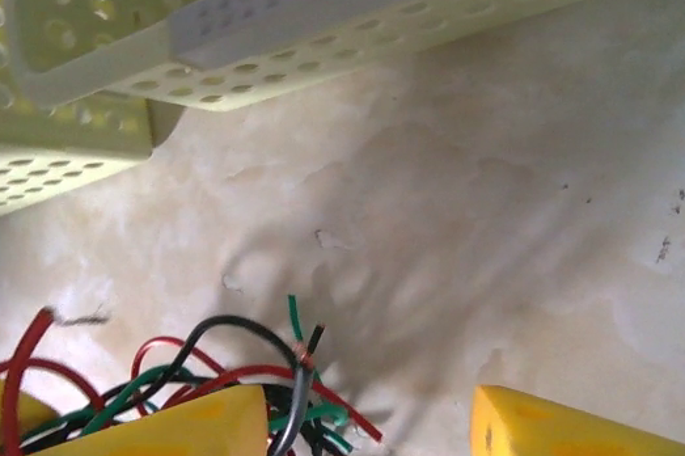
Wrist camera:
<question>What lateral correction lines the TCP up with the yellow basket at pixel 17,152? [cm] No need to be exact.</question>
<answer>12 centimeters left</answer>
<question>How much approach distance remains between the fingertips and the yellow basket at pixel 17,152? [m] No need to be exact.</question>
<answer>0.10 meters</answer>
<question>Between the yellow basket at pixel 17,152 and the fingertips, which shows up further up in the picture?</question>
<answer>the yellow basket at pixel 17,152</answer>
